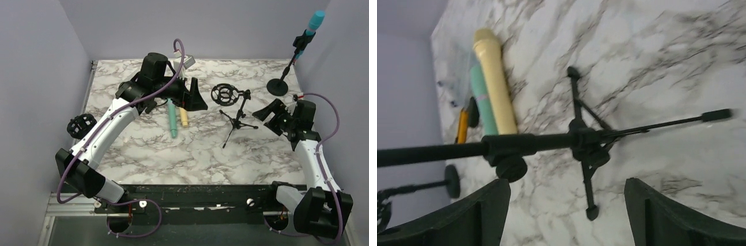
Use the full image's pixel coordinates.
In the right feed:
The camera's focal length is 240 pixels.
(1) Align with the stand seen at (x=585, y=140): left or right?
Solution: right
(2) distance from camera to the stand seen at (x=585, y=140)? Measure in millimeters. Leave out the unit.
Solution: 227
